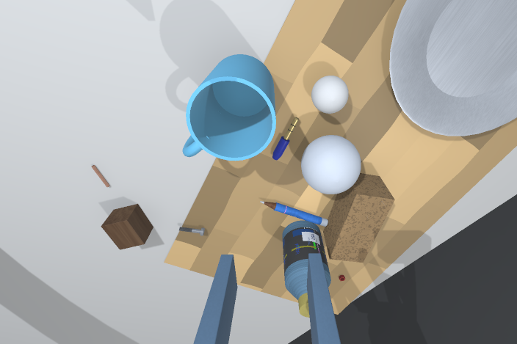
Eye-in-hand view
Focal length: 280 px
### Work out how much the end effector should move sideways and vertically to point at the mug. Reply in plain English.
The move is 2.0 inches to the left and 0.5 inches up.

### How far is the bottle from my fingertips? Reply in plain English.
Around 9.1 inches, I'd say.

### How far laterally do the gripper fingers have to travel to be aligned with the bolt? Reply in plain English.
Close to 5.0 inches to the left.

### How far ahead along the tool axis is the plug from the TCP? Reply in plain English.
Approx. 8.4 inches.

### you're the gripper. is the marker less than 5 inches from your fingertips? Yes or no?
No

